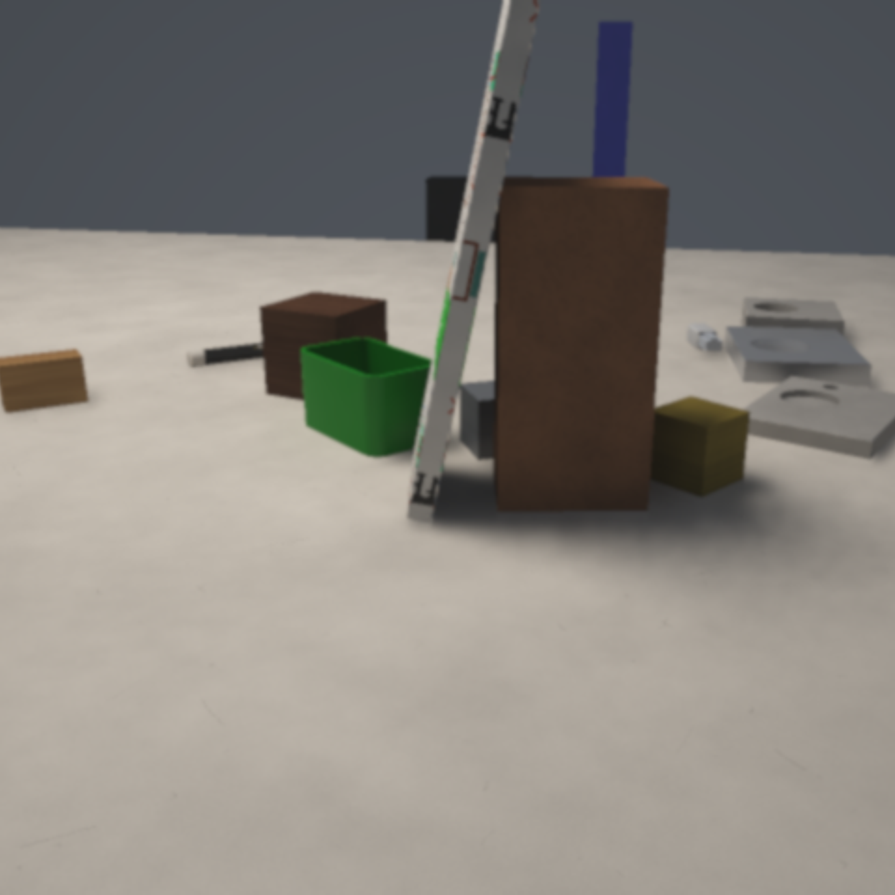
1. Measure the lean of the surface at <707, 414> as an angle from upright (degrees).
approx. 90 deg
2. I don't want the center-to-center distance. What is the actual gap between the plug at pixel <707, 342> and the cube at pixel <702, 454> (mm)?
approx. 203 millimeters
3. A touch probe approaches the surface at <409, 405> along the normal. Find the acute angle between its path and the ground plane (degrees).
approx. 0 deg
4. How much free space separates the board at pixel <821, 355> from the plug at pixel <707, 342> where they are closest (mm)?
approx. 5 millimeters
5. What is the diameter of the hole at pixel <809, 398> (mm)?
approx. 32 millimeters
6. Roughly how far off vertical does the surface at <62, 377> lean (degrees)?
approx. 0 deg
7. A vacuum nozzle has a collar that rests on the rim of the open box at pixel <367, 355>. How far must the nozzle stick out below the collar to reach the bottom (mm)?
approx. 38 millimeters
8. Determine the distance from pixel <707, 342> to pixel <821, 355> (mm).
approx. 78 millimeters
